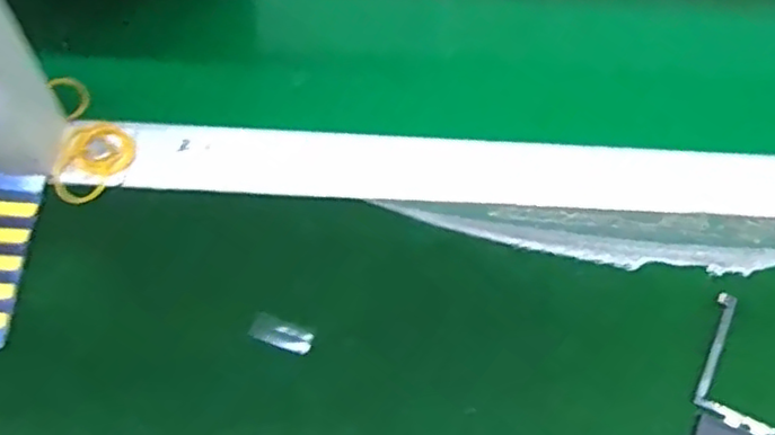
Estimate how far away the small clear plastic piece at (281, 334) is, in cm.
37.8
